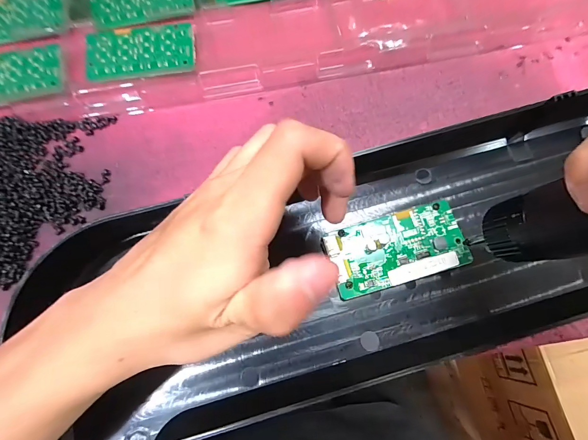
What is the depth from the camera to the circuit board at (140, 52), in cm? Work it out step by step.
Edge pixels: (85, 59), (195, 46)
Real span parallel to the image plane ~ 9.6 cm
Span in pixels = sqrt((195 - 85)**2 + (59 - 46)**2) = 111 px
Focal length ~ 320 px
Distance = focal length * real span / span in pixels = 320 * 9.6 / 111 = 27.7 cm
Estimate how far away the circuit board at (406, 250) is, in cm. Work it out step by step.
Edge pixels: (337, 266), (460, 229)
Real span parallel to the image plane ~ 9.0 cm
Span in pixels = sqrt((460 - 337)**2 + (266 - 229)**2) = 128 px
Distance = focal length * real span / span in pixels = 320 * 9.0 / 128 = 22.5 cm
